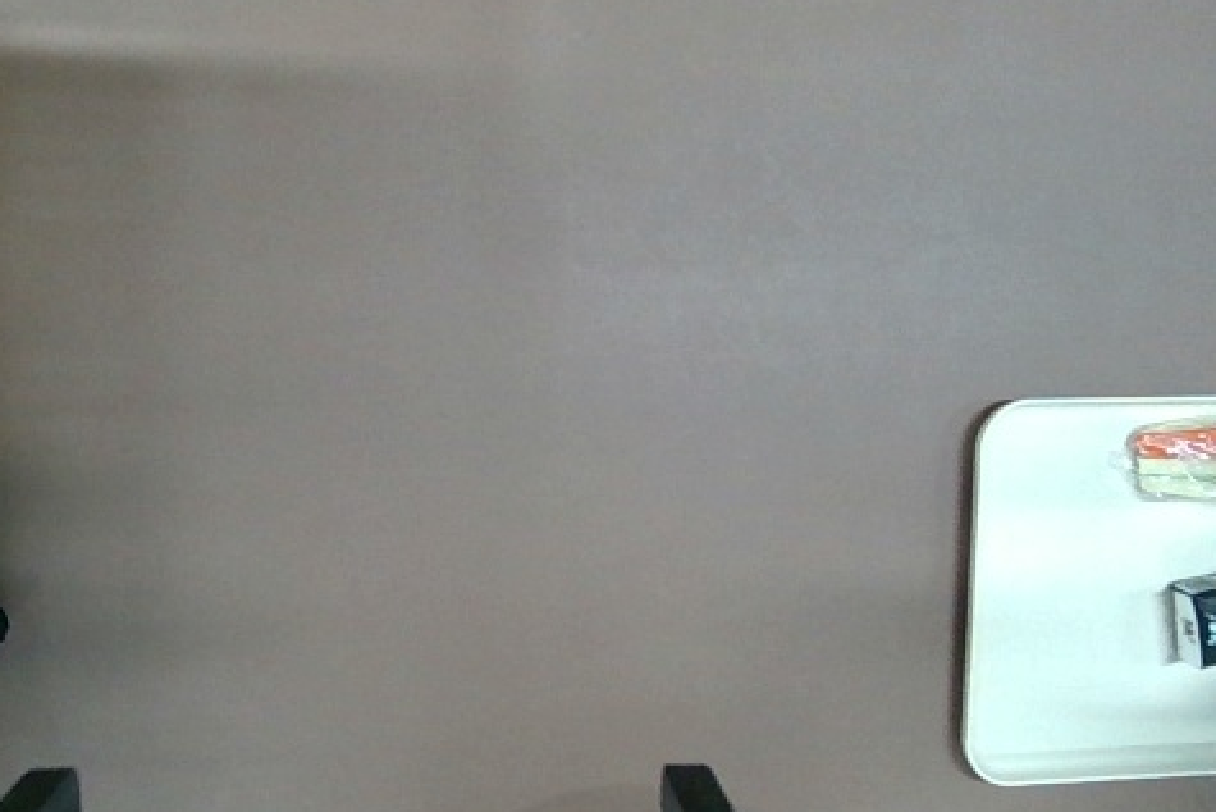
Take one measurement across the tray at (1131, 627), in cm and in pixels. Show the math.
Actual size ≈ 25.8 cm
Edge pixels: (1131, 400), (1131, 777)
Size in the image = 777 − 400 = 377 px
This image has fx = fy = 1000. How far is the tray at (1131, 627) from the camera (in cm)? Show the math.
Distance = focal length × actual size ÷ size in the image = 1000 × 25.8 ÷ 377 = 68.4 cm
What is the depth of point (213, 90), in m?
0.56
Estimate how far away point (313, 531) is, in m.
0.59
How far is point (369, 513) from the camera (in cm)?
59.8
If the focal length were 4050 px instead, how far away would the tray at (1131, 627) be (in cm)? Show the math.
Distance = focal length × actual size ÷ size in the image = 4050 × 25.8 ÷ 377 = 277.2 cm
